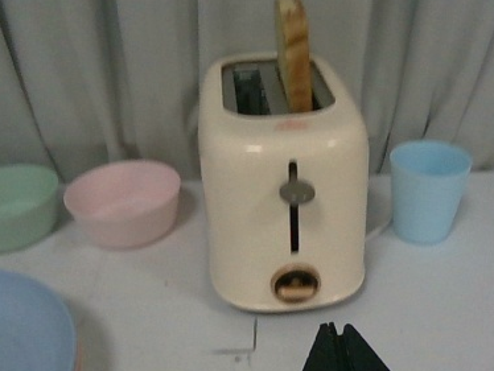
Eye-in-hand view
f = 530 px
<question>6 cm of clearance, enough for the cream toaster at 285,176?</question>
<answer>No</answer>
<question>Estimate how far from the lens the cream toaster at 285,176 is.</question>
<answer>0.376 m</answer>
